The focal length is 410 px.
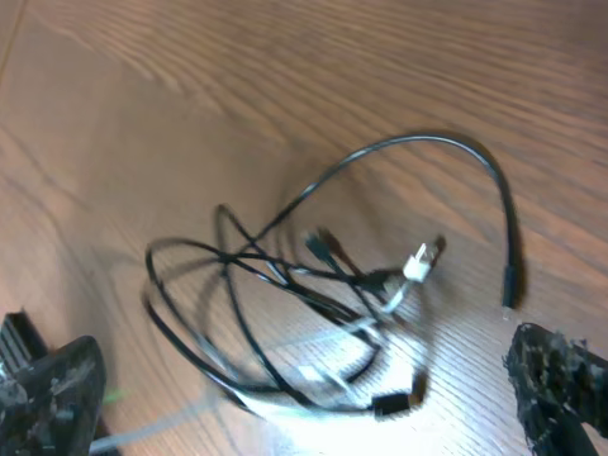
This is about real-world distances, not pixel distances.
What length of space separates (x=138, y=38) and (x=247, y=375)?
41.8cm

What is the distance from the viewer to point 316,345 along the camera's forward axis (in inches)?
12.62

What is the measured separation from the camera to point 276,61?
1.223ft

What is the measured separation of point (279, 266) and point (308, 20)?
215 millimetres

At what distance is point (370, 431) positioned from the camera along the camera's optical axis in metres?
0.290

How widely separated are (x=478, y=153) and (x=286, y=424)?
248 millimetres

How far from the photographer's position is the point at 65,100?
585mm

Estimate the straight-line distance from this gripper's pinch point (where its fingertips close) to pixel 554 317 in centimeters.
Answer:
20.6

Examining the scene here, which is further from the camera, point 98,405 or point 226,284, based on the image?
point 226,284

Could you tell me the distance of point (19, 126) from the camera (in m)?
0.660

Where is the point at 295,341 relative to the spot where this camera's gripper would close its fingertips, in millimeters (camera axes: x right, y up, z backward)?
(-4, -57, -236)

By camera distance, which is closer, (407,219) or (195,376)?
(407,219)

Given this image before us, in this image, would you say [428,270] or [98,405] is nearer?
[98,405]

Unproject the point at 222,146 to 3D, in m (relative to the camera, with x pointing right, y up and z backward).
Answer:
(-0.080, 0.080, -0.399)

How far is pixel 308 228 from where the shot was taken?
335 mm

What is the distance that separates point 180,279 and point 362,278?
19.9cm

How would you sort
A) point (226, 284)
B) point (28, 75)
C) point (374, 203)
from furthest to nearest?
1. point (28, 75)
2. point (226, 284)
3. point (374, 203)

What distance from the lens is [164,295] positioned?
424mm

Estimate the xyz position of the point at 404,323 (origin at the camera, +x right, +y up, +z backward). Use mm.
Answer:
(69, -66, -285)

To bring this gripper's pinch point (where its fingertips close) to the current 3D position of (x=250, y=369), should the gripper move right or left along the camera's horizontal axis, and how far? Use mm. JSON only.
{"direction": "left", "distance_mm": 44}

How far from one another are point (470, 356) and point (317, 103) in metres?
0.223

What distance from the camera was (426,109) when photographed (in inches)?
11.52

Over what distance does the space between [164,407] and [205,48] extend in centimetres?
37.0

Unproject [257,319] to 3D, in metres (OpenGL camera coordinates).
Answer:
(-0.040, -0.079, -0.354)

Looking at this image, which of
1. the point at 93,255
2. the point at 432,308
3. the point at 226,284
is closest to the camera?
the point at 432,308

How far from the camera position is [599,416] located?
0.222 ft

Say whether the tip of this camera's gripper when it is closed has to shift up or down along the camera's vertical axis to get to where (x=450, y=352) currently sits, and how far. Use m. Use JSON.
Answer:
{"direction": "down", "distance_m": 0.046}
